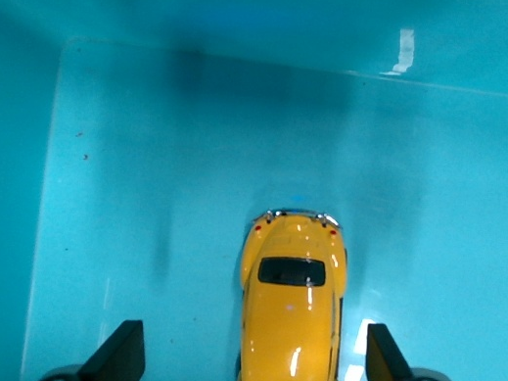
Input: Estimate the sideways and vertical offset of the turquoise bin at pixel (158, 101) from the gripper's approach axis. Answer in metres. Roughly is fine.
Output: 0.05 left; 0.10 up
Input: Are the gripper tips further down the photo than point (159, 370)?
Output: no
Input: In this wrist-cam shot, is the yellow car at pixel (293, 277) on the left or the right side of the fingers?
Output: right
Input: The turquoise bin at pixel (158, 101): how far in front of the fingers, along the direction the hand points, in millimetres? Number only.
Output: 32
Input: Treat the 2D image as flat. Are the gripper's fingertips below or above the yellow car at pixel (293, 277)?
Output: below
